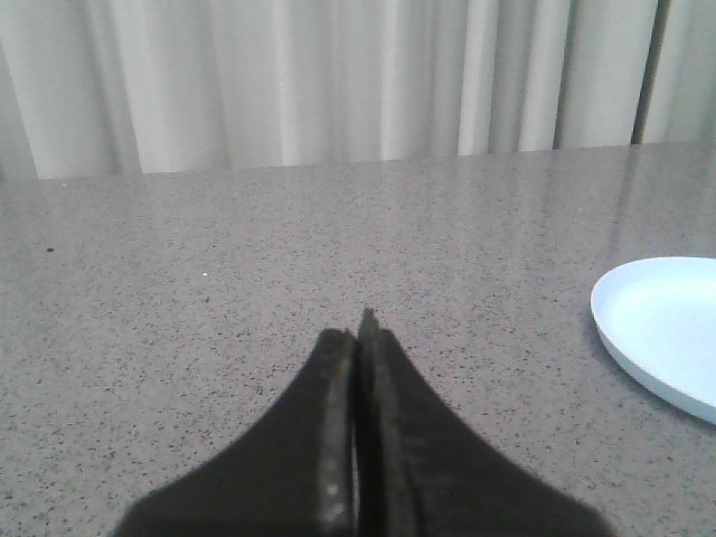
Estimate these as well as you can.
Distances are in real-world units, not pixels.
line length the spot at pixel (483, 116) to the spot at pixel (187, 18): 38.5 cm
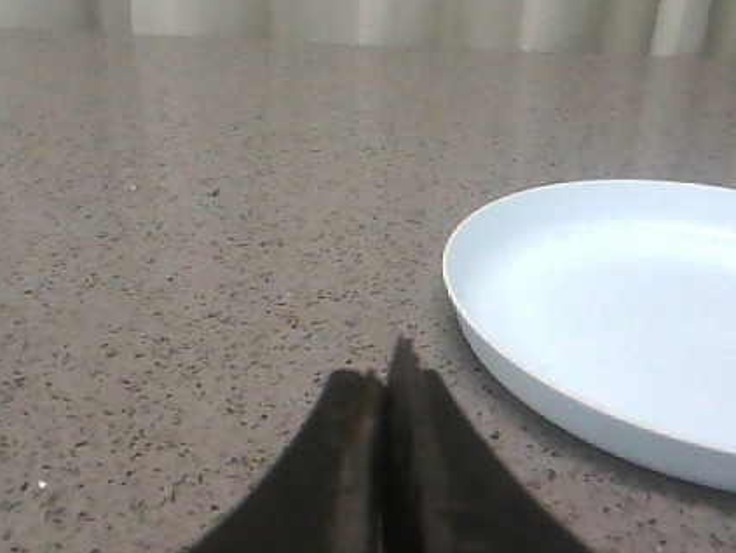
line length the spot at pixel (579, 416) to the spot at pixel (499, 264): 10.4 cm
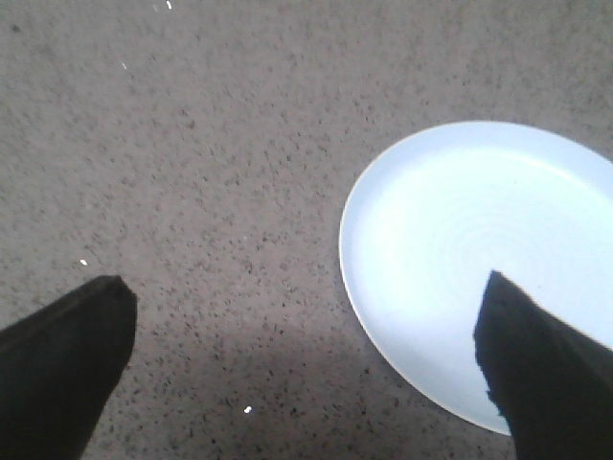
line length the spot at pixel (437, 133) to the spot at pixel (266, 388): 18.2 cm
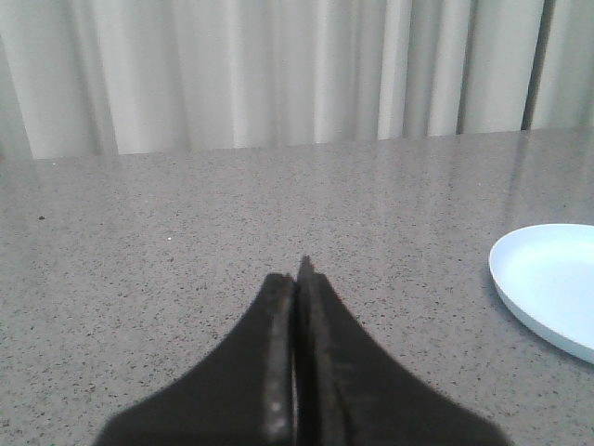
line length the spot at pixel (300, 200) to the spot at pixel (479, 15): 42.2 cm
